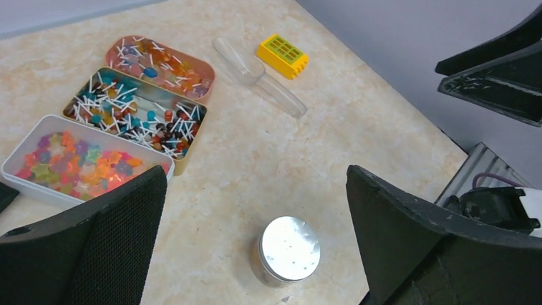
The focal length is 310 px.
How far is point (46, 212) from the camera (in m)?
0.407
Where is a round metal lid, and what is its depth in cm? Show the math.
Location: (290, 248)
Opposite edges: (289, 217), (289, 280)
Apparent size = 280 - 217 = 63 px
Physical size ≈ 7.9 cm
Distance = focal length · physical size / apparent size = 310 · 7.9 / 63 = 38.9 cm
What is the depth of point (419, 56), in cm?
74.0
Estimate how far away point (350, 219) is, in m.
0.529
